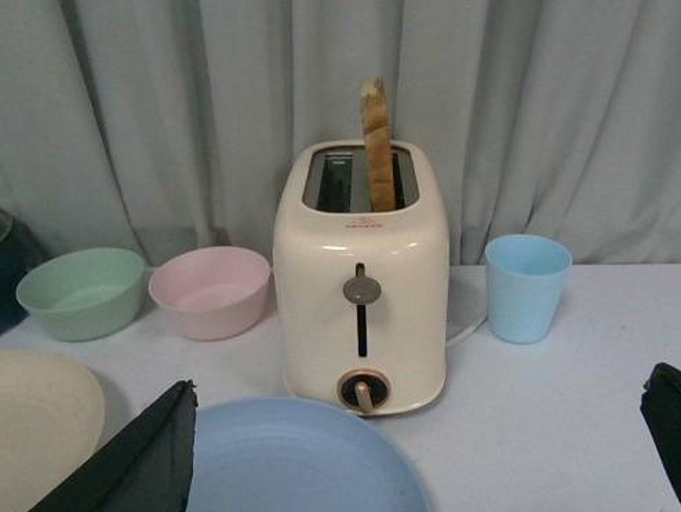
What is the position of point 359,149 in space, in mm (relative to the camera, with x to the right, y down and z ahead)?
(18, -99, 515)

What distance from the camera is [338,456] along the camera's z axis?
39.4cm

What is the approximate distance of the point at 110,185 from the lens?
570 millimetres

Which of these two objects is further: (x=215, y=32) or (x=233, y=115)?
(x=233, y=115)

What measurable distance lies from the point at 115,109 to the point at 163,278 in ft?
0.554

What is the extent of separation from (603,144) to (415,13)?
0.225 meters

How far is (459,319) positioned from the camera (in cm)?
53.8

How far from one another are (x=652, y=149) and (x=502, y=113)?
0.158 m

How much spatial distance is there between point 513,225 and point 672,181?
162 millimetres

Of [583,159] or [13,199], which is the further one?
[13,199]

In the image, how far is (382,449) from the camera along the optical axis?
38.1cm

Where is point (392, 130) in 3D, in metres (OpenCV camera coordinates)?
(0.049, -0.119, 0.520)

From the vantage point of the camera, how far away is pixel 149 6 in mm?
454

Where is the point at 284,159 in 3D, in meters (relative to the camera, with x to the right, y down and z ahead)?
(-0.055, -0.095, 0.543)

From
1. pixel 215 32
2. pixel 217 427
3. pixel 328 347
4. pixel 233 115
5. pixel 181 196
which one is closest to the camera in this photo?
pixel 328 347

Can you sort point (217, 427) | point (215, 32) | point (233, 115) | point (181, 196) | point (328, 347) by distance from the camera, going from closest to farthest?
1. point (328, 347)
2. point (217, 427)
3. point (215, 32)
4. point (233, 115)
5. point (181, 196)

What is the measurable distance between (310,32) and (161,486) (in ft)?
1.449

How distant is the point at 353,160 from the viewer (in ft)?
1.645

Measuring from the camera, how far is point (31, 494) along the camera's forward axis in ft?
1.238

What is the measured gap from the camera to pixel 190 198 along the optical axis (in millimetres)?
560

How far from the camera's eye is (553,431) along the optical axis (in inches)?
16.36

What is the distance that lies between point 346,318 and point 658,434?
0.288 m

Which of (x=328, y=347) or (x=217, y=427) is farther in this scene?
(x=217, y=427)
